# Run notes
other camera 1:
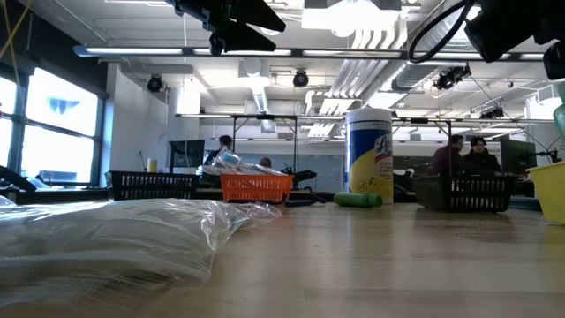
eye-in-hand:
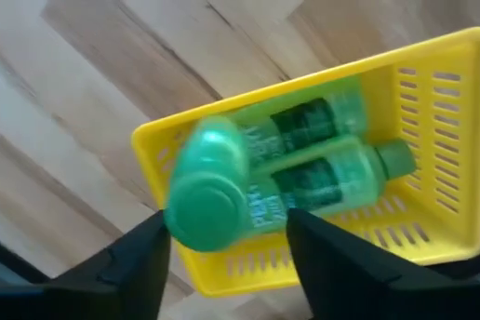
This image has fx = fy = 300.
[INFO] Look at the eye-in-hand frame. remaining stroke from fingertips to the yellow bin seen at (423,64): 5.4 cm
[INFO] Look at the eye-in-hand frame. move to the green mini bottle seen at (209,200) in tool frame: 0.9 cm left, then 1.6 cm up, then 1.8 cm back
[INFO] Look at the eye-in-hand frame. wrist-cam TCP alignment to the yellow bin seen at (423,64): 9.3 cm right, then 5.1 cm up
